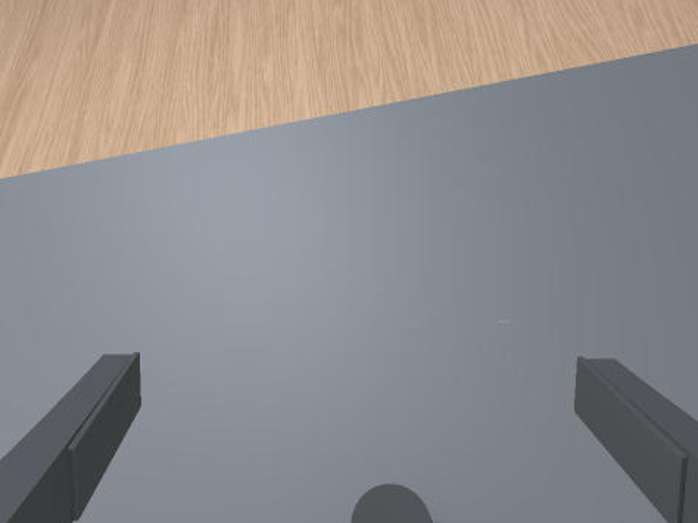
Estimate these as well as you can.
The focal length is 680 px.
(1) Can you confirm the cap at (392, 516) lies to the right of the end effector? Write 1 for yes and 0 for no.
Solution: 1
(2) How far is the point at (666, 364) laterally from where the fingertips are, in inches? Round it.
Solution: It's 4in right.
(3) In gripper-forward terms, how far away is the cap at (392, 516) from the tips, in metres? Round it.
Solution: 0.04m.
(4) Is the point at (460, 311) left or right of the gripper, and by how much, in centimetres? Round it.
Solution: That's 5cm right.
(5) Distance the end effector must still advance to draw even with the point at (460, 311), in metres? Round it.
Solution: Roughly 0.11m ahead of the tips.
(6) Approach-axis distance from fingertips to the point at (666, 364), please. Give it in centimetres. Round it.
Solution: That'd be 8cm.
